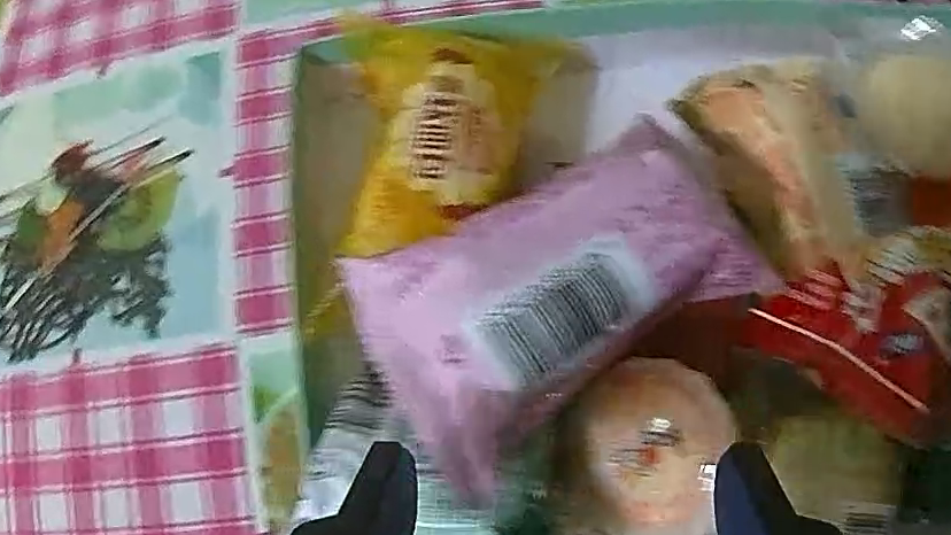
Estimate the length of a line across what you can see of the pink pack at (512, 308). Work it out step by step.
Actual size: about 8.8 cm
Endpoints: (394, 397), (694, 173)
Size in the image = sqrt((694 - 394)^2 + (397 - 173)^2) = 374 px
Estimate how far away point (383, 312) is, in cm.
15.4
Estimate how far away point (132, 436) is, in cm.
19.1
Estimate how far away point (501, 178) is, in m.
0.195
